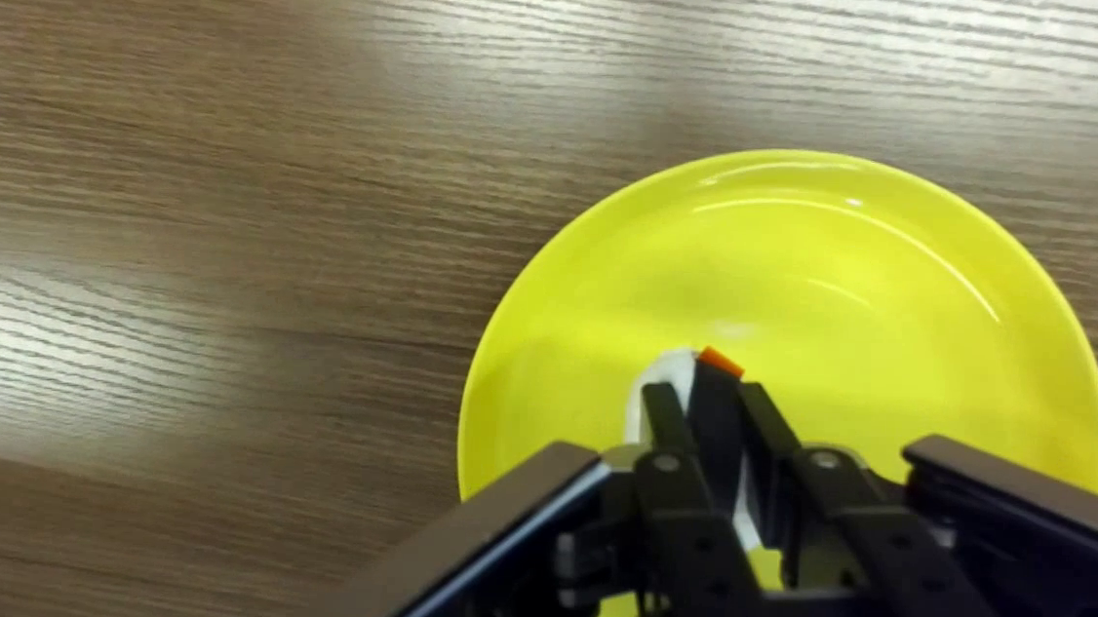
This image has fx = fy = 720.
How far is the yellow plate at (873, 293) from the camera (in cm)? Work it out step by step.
True span ≈ 16.4 cm
Edges: (487, 325), (1079, 322)
Span in the image = √((1079 - 487)² + (325 - 322)²) = 592 px
Depth = focal length · true span / span in the image = 720 · 16.4 / 592 = 19.9 cm
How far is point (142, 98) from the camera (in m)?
0.239
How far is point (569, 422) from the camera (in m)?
0.234
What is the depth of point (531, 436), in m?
0.235
